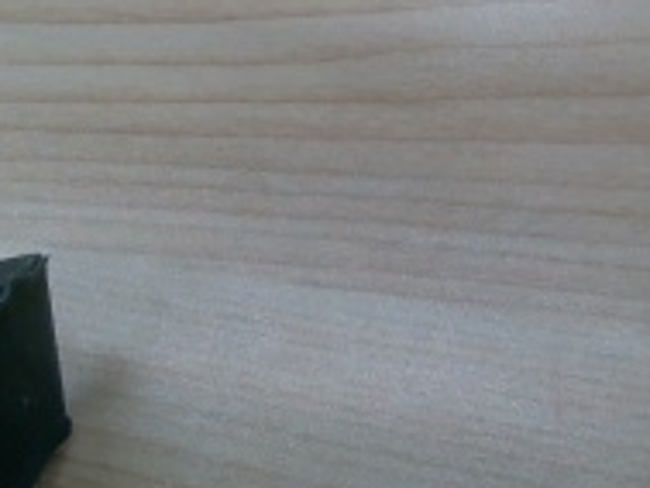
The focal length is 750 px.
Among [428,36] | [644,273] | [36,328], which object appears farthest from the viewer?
[428,36]

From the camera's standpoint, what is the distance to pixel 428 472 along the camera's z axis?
3.67 inches

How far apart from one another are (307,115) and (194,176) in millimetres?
20

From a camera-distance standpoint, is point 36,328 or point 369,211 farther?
point 369,211

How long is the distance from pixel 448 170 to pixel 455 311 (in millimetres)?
22

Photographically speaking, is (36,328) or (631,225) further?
(631,225)

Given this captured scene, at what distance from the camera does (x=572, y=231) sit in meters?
0.106

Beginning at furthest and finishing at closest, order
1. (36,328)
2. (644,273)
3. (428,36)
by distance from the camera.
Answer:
(428,36) → (644,273) → (36,328)

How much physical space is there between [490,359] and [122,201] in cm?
5.8

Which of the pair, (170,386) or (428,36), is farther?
(428,36)

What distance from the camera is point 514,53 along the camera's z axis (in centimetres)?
12.1

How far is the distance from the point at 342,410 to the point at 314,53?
5.9 cm

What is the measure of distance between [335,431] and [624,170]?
5.8 cm

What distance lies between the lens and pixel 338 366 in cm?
10.0

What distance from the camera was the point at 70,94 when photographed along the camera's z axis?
0.400ft

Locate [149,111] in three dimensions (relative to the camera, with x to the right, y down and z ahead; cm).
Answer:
(-2.8, -2.1, 12.0)

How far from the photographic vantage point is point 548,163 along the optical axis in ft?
0.366

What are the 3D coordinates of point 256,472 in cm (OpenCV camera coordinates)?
(-0.8, 2.9, 9.4)

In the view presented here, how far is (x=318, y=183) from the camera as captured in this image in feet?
0.367

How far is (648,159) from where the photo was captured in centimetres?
11.1

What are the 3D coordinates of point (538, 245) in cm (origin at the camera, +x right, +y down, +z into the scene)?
(3.1, 0.0, 10.6)

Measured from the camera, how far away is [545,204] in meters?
0.108

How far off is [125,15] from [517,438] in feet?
0.305
